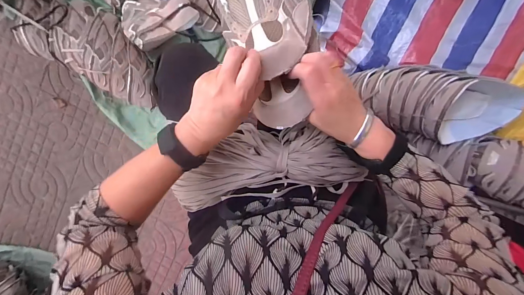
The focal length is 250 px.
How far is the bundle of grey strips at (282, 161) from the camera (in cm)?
42.3
